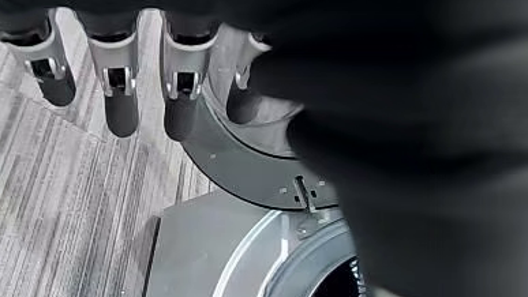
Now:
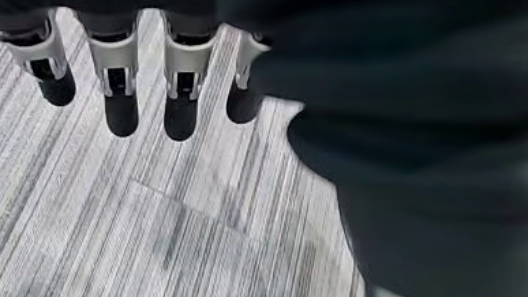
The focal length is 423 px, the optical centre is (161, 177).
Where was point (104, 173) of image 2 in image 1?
out of view
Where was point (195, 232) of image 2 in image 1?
[32, 120]
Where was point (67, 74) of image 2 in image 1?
on the gripper
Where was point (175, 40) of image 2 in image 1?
on the gripper
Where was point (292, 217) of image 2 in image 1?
hidden
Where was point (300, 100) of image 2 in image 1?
on the gripper
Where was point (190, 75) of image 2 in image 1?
on the gripper
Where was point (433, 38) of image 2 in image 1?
on the gripper
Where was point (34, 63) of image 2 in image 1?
on the gripper
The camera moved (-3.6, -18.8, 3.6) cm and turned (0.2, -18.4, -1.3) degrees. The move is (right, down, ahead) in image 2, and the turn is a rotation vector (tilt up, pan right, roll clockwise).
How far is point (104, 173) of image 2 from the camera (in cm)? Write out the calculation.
Match in image 1: out of view, so can't triangulate
Depth ≈ 67.1 cm
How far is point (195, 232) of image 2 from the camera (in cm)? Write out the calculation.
Match in image 1: (32, 120)
Lens distortion: small
Without the rotation = (32, 120) rotated by (-0.2, 18.4, 1.3) degrees = (173, 123)
Shift in y = 123 - 232 = -109 px
Pixels from centre = 123 - 177 = -54 px
Depth = (focal length · move down - pixels from centre · move ahead) / shift = (423 · (-18.8) - (-54) · 3.6) / (-109) = (-7952.4 - (-194.4)) / (-109) = -7758 / (-109) = 71.2 cm
